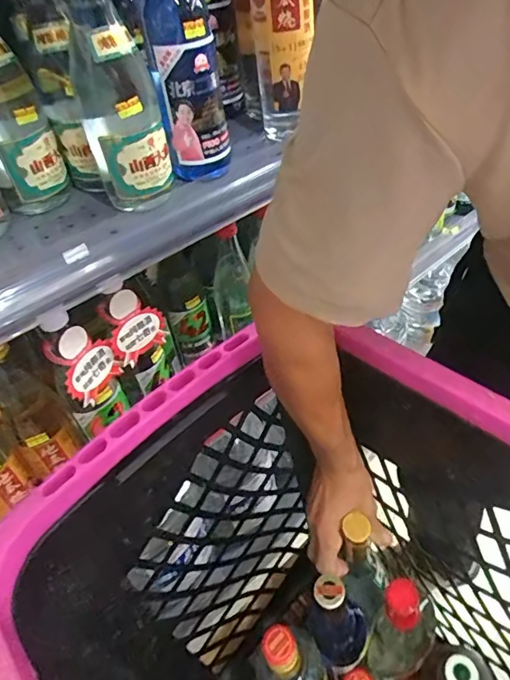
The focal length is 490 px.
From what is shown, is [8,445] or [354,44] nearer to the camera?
[354,44]

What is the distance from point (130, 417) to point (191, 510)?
143mm

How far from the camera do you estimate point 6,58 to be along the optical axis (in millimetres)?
414

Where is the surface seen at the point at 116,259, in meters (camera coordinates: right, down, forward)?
(-0.131, -0.077, 0.462)

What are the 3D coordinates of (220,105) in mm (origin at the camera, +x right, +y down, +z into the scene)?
(-35, -233, 464)

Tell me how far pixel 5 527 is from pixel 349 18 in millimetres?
402

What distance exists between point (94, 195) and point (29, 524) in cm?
30.6

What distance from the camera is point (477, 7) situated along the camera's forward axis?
0.524ft

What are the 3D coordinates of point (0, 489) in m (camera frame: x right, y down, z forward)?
(-0.274, 0.159, 0.556)

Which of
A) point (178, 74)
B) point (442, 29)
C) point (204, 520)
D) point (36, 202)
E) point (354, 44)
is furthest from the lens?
point (204, 520)

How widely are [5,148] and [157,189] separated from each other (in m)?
0.14

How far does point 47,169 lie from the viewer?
1.523 feet

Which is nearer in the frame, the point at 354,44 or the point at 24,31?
the point at 354,44

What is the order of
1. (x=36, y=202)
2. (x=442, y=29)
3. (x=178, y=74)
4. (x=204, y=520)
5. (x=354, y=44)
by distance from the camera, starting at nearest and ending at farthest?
(x=442, y=29) → (x=354, y=44) → (x=178, y=74) → (x=36, y=202) → (x=204, y=520)

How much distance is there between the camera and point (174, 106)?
0.45 metres

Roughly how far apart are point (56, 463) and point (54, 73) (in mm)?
417

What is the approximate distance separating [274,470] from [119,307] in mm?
260

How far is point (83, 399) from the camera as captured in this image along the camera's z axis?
543 mm

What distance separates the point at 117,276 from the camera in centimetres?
46.4

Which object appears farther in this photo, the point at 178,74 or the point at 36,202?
the point at 36,202

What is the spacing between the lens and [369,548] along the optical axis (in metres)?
0.59

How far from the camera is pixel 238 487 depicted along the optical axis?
1.855 feet

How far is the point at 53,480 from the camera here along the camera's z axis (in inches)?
16.19
